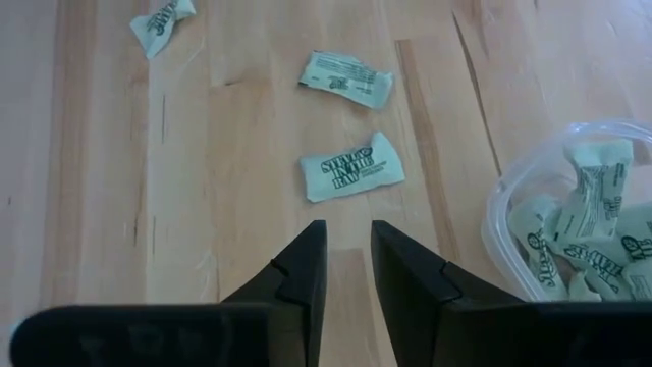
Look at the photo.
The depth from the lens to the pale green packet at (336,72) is 0.221 m.
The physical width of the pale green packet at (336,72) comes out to 0.027 m.
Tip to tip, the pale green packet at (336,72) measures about 0.058 m.
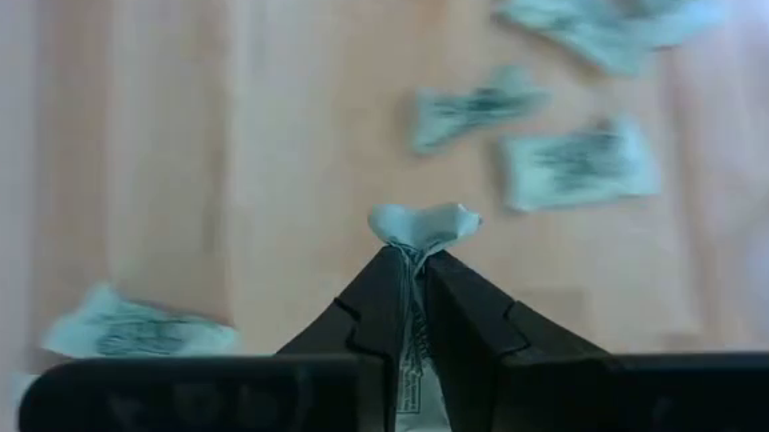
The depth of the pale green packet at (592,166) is 0.168 m.
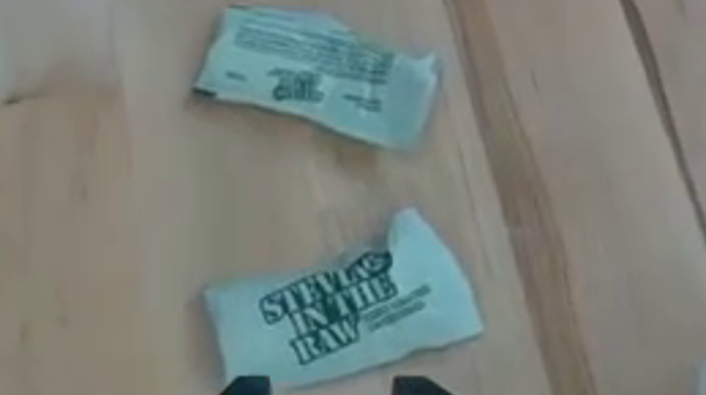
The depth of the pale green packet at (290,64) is 0.228 m.
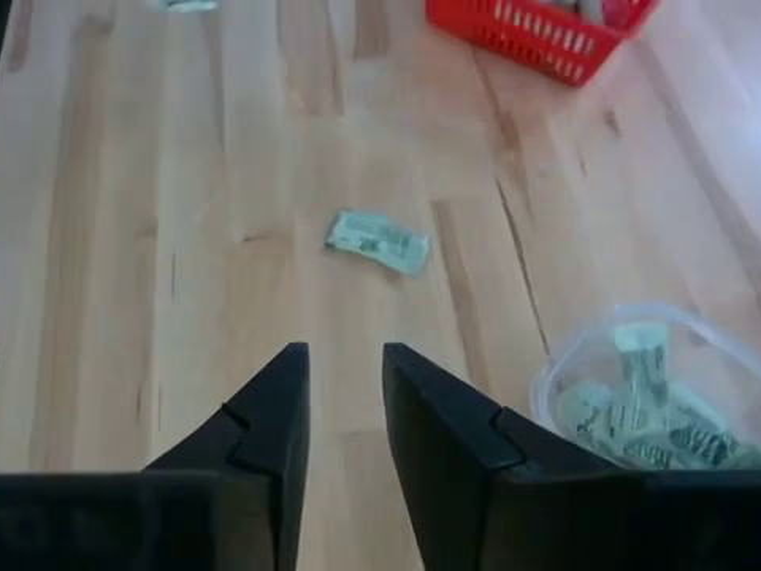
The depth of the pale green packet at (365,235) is 0.317 m.
